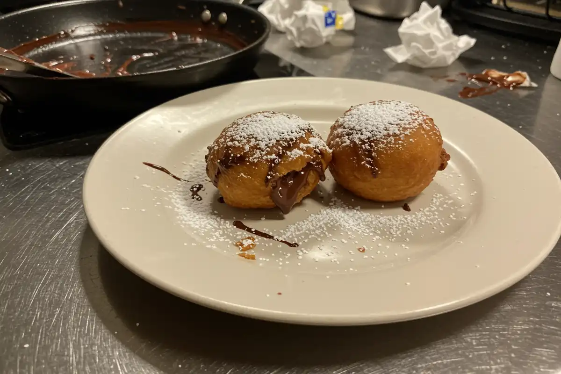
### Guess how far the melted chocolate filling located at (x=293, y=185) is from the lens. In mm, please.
349

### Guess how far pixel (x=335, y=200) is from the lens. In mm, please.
373

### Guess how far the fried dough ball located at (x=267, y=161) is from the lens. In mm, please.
343

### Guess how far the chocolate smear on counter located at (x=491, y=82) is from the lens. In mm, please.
554

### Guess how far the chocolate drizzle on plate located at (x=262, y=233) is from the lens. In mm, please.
344

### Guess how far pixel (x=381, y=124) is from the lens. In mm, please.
357

